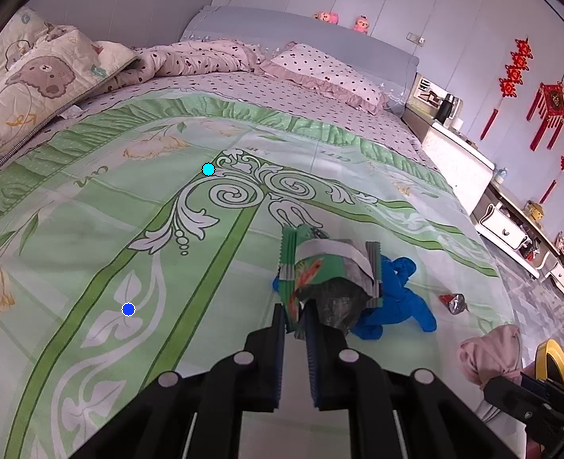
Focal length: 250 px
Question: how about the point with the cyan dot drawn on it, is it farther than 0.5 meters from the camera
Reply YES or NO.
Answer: NO

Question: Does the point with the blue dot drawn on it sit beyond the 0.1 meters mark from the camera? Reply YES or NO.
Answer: YES

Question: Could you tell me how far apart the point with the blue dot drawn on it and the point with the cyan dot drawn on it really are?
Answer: 0.231 meters

